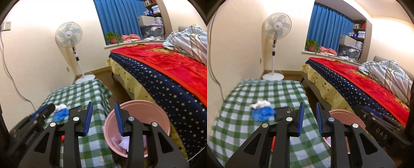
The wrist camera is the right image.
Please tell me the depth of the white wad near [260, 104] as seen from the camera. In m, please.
0.26
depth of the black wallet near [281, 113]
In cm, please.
29
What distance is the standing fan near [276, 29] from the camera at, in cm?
84
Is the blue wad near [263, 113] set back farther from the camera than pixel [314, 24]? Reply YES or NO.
NO
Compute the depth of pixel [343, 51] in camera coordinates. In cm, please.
220
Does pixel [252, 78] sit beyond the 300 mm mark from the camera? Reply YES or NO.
YES
